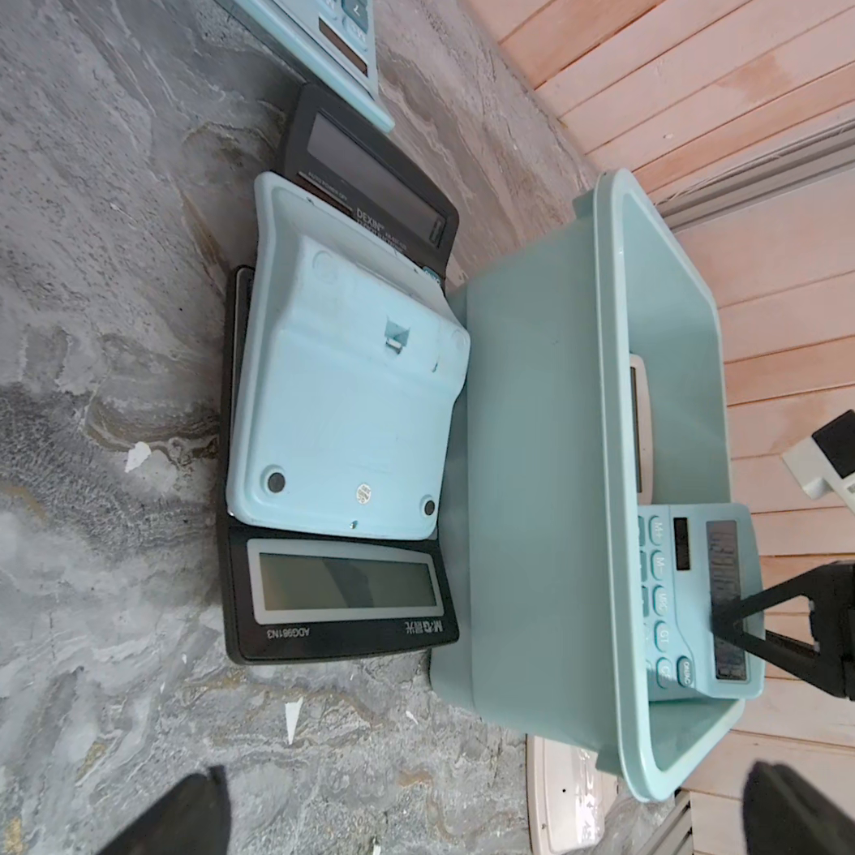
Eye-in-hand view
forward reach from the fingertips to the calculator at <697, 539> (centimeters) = 24.2
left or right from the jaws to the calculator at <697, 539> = right
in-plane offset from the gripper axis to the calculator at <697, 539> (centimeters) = right: 14.0; down: 10.9
